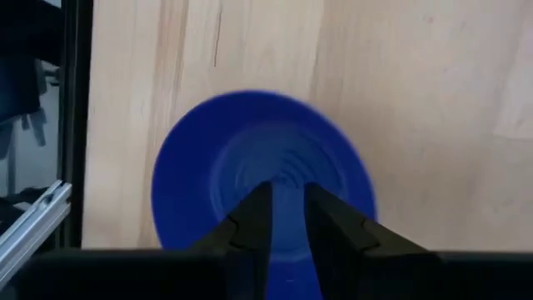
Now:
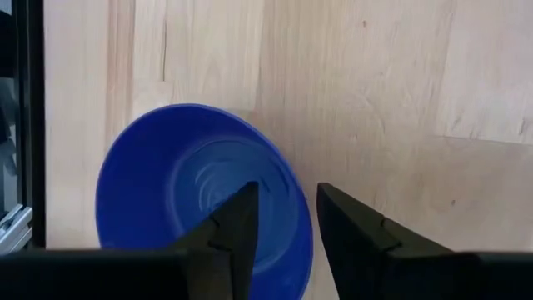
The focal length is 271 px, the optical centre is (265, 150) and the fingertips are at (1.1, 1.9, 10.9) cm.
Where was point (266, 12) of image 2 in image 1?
[327, 4]
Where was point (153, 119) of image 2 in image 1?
[211, 106]
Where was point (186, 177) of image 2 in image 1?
[232, 163]
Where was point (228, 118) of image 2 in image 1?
[286, 101]
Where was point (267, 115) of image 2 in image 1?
[322, 105]
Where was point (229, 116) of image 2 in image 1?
[287, 99]
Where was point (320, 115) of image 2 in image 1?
[377, 108]
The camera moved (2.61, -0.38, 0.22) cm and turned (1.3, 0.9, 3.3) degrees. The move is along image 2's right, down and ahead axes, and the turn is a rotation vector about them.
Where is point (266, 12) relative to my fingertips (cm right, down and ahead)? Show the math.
Same point in image 1: (327, 4)
Lens distortion: small
Corrected for the turn = (327, 4) rotated by (-1.3, -0.9, -3.3) degrees = (314, 9)
Parallax in x = 314 − 266 = 48 px
Pixels from centre = 314 − 265 = 49 px
Depth = (focal length × move right − pixels from centre × move ahead) ÷ parallax = (271 × 2.61 − 49 × 0.22) ÷ 48 = (707.31 − 10.78) ÷ 48 = 696.53 ÷ 48 = 14.5 cm
Right of the camera = (x − centre x) × depth ÷ focal length = (266 − 265) × 14.5 ÷ 271 = 0.1 cm
Down from the camera = (y − centre y) × depth ÷ focal length = (12 − 150) × 14.5 ÷ 271 = -7.4 cm
Offset = (right, down, depth) − fingertips = (0.1, -7.4, 14.5) − (1.1, 1.9, 10.9) = (-1.0, -9.3, 3.6) cm
Between the fingers? no
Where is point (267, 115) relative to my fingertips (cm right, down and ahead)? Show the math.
Same point in image 1: (322, 105)
Lens distortion: small
Corrected for the turn = (322, 105) rotated by (-1.3, -0.9, -3.3) degrees = (315, 108)
Parallax in x = 315 − 267 = 48 px
Pixels from centre = 315 − 265 = 50 px
Depth = (focal length × move right − pixels from centre × move ahead) ÷ parallax = (271 × 2.61 − 50 × 0.22) ÷ 48 = (707.31 − 11) ÷ 48 = 696.31 ÷ 48 = 14.5 cm
Right of the camera = (x − centre x) × depth ÷ focal length = (267 − 265) × 14.5 ÷ 271 = 0.1 cm
Down from the camera = (y − centre y) × depth ÷ focal length = (115 − 150) × 14.5 ÷ 271 = -1.9 cm
Offset = (right, down, depth) − fingertips = (0.1, -1.9, 14.5) − (1.1, 1.9, 10.9) = (-1.0, -3.8, 3.6) cm
Between the fingers? no
